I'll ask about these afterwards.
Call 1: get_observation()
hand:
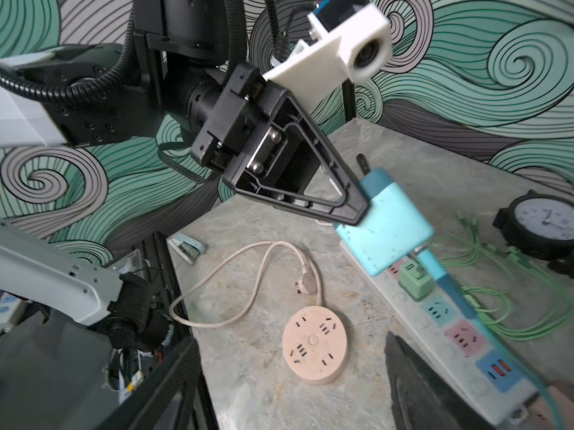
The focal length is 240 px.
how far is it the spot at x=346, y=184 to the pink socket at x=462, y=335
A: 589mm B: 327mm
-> B: 327mm
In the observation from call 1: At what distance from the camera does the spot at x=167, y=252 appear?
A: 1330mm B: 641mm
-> B: 641mm
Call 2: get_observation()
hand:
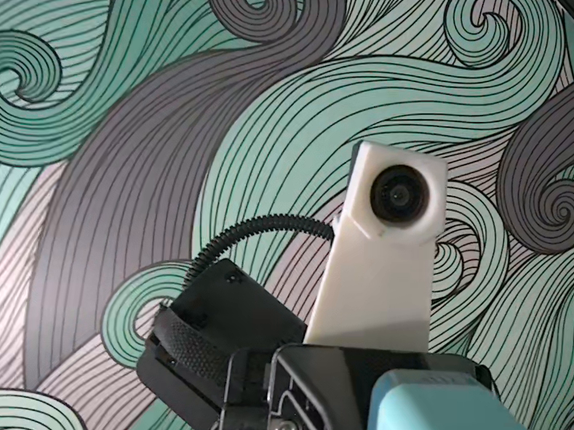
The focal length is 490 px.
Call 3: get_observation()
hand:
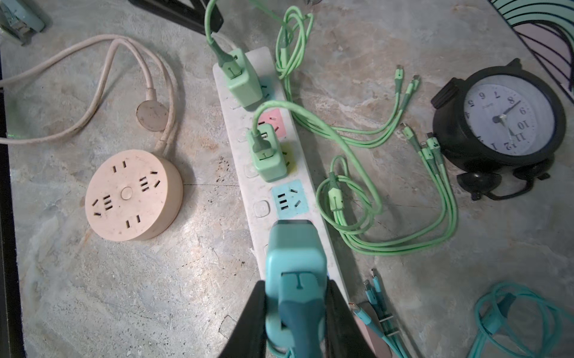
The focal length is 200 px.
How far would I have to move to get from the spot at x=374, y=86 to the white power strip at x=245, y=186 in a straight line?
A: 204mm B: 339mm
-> A: 204mm
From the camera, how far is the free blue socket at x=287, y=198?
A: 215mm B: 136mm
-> A: 215mm
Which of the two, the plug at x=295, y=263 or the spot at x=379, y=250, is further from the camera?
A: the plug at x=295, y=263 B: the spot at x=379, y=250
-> B: the spot at x=379, y=250
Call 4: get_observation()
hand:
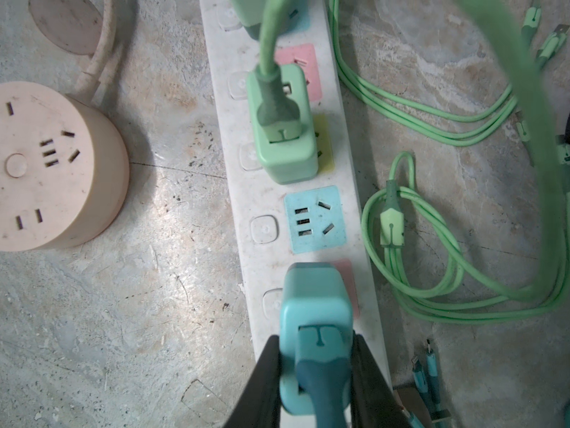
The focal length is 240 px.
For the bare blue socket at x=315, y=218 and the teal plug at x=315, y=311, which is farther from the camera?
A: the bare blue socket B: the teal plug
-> A: the bare blue socket
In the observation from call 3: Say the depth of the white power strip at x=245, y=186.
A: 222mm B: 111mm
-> A: 222mm
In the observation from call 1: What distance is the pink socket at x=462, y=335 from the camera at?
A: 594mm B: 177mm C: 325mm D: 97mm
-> C: 325mm
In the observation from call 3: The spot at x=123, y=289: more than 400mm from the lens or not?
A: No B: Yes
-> A: No
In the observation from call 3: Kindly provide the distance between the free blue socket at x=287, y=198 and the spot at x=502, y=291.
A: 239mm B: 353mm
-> A: 239mm
